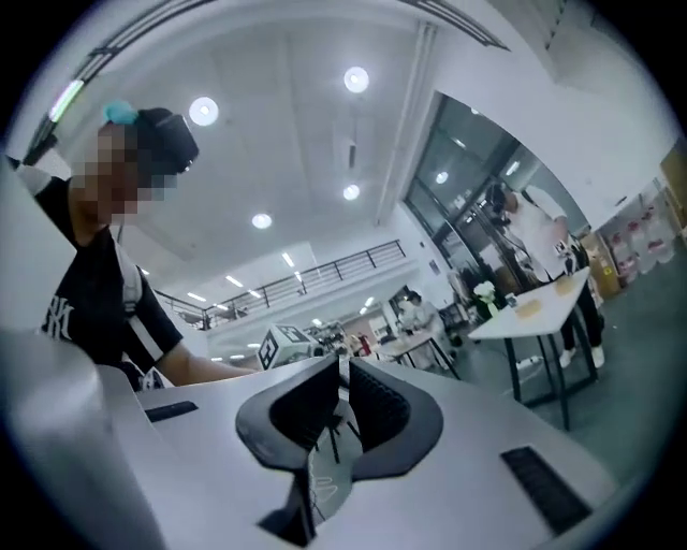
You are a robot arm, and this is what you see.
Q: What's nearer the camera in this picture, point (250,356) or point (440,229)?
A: point (440,229)
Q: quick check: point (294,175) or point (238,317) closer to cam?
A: point (294,175)
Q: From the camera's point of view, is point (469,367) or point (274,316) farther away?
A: point (274,316)
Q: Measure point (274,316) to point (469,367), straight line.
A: about 4.99 m
